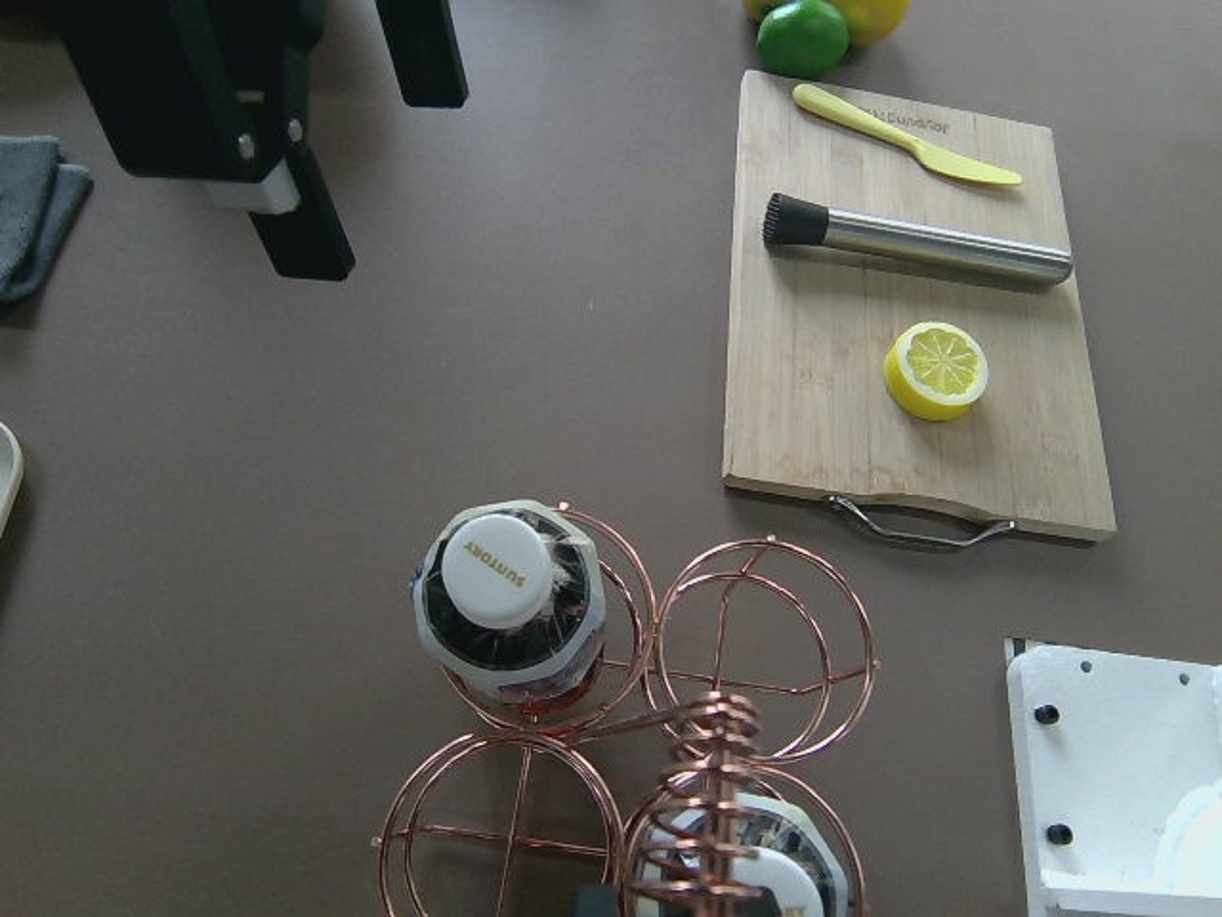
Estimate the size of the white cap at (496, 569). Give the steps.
True span ≈ 3.8 cm
Edge pixels: (496, 514), (496, 629)
Span in pixels = 629 - 514 = 115 px
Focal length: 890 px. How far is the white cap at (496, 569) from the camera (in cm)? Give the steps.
Depth = focal length · true span / span in pixels = 890 · 3.8 / 115 = 29.4 cm
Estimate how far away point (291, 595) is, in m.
0.458
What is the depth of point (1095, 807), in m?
0.459
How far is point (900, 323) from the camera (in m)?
0.568
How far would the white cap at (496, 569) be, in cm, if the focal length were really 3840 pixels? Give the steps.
Depth = focal length · true span / span in pixels = 3840 · 3.8 / 115 = 126.9 cm
